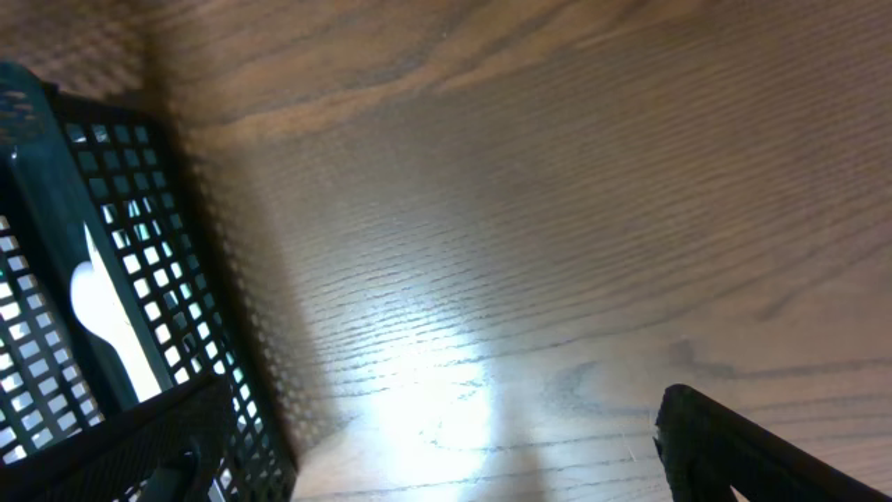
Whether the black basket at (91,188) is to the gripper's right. No.
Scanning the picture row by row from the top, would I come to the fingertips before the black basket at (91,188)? No.
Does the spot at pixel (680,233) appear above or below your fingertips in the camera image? Above.
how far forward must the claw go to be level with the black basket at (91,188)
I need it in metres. 0.110 metres.
